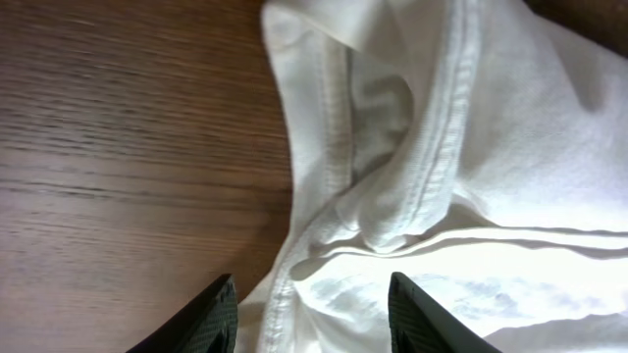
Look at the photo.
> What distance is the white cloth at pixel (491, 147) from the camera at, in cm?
8.6 cm
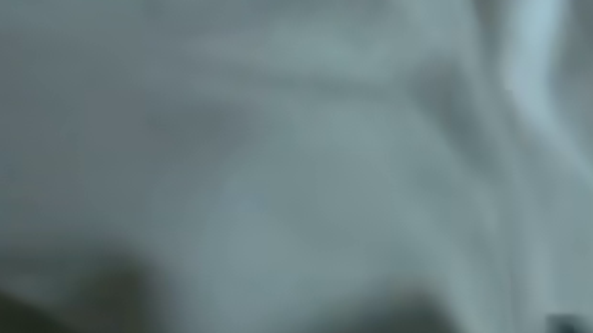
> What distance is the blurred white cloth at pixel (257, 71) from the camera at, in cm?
11.8 cm
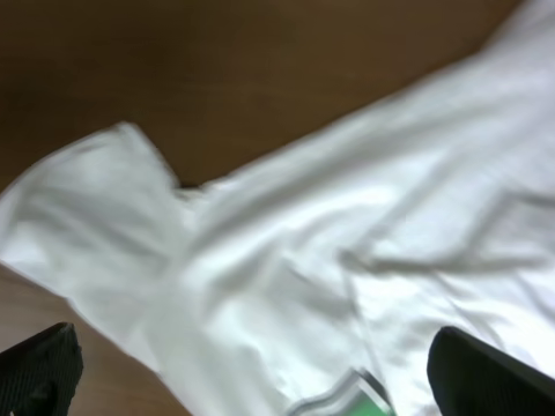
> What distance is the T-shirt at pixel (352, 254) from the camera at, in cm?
28.1 cm
